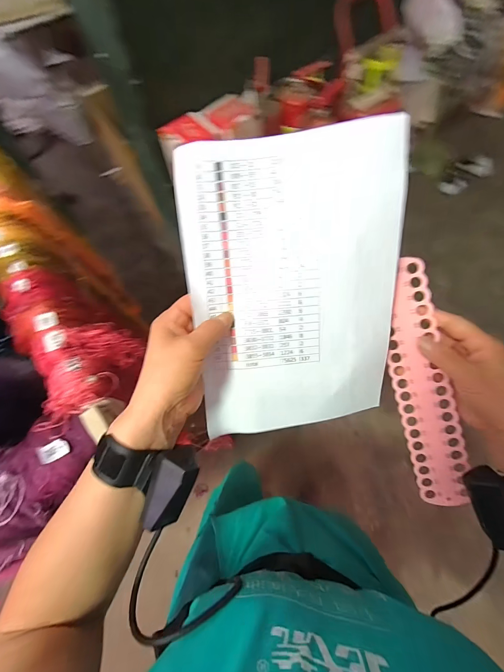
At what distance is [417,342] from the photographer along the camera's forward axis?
328 mm

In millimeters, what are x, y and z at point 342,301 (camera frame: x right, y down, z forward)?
(91, -35, 294)

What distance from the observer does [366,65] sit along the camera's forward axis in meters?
1.126

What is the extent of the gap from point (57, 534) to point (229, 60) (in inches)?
51.28

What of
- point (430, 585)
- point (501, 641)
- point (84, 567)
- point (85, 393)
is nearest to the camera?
point (84, 567)

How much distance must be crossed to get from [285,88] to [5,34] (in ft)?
5.577

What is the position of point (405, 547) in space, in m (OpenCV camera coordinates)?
(0.631, 0.870, 1.199)

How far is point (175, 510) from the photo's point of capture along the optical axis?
251 mm

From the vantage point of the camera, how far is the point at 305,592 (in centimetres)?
24.9

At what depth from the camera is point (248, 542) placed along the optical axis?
38.3 cm

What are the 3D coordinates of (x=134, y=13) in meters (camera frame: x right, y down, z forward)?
(-0.295, -0.814, 0.734)

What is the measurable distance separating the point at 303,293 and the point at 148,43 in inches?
38.14

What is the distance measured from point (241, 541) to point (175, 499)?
0.693 feet

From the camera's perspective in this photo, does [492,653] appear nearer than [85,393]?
No

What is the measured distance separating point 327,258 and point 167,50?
986 millimetres

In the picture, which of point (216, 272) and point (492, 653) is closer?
point (216, 272)

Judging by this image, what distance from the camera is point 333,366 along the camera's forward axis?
1.043 ft

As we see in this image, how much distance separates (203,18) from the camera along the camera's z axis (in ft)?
2.789

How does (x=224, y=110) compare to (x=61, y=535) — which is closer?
(x=61, y=535)

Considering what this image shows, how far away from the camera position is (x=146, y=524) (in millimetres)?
246

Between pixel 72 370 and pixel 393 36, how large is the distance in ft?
5.132

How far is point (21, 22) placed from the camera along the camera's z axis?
5.430ft

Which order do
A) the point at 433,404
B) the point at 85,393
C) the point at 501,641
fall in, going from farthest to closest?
1. the point at 501,641
2. the point at 85,393
3. the point at 433,404
